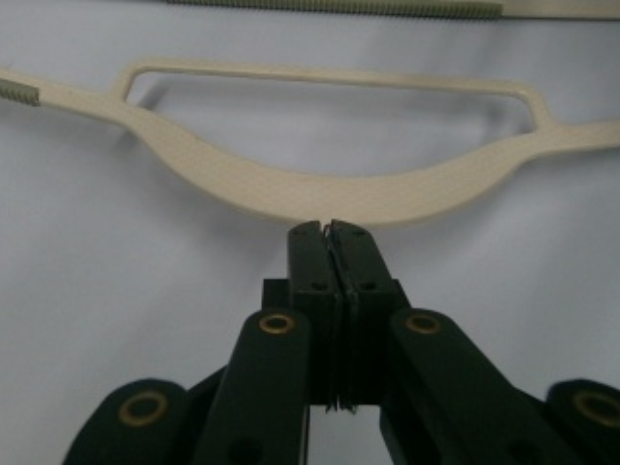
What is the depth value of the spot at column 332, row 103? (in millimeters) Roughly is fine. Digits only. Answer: 165
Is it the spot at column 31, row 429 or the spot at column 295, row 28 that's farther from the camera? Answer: spot at column 295, row 28
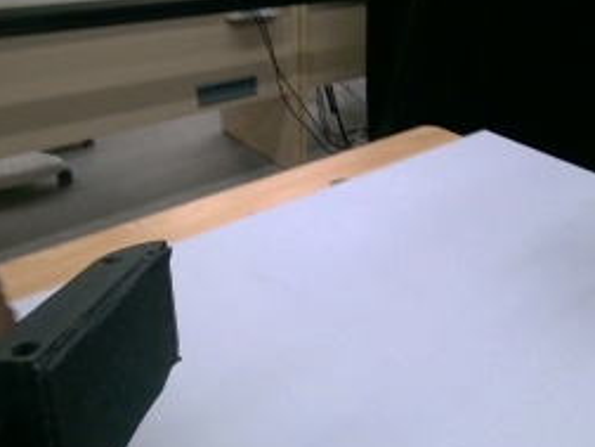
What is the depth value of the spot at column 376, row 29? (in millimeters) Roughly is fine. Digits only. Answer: 1543
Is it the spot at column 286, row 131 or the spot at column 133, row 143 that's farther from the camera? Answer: spot at column 133, row 143
